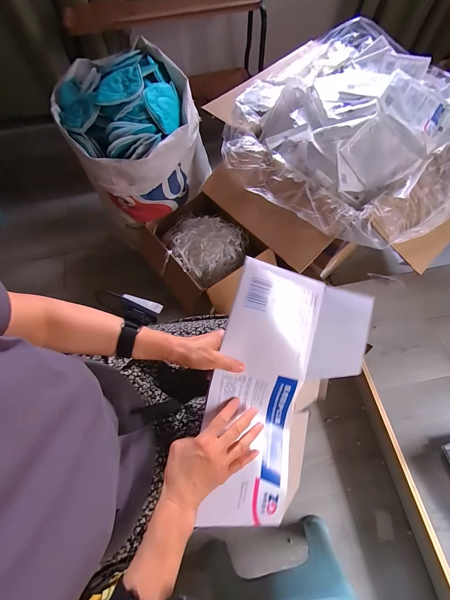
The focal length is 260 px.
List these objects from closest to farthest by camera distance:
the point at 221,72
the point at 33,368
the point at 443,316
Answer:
1. the point at 33,368
2. the point at 443,316
3. the point at 221,72

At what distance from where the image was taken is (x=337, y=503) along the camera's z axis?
2.695ft

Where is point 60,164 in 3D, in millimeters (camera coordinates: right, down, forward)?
(-850, -700, 1326)

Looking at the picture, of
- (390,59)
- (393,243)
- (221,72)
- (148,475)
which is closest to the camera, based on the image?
(148,475)

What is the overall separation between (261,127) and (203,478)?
86.1 centimetres

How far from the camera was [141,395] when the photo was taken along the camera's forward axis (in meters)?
0.454

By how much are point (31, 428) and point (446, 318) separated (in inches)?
46.92

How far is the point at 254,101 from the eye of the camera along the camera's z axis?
768mm

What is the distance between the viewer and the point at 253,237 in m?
0.902

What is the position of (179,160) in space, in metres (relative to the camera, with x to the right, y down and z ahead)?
(-0.128, -0.389, 0.716)

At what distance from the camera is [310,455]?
87.2cm

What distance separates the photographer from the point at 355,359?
0.487 metres

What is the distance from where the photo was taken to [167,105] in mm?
655

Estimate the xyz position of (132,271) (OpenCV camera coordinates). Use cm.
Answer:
(-43.5, -13.2, 121.2)

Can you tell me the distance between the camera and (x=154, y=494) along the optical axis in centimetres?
41.1

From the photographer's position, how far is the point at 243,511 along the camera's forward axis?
435 mm

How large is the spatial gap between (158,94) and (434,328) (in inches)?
44.58

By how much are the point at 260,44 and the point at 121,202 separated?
1.267 meters

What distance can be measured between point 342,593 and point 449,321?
0.863 m

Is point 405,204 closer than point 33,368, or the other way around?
point 33,368

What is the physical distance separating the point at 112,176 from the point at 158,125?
0.169m

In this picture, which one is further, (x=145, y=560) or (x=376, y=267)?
(x=376, y=267)

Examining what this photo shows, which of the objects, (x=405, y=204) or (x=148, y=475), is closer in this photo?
(x=148, y=475)
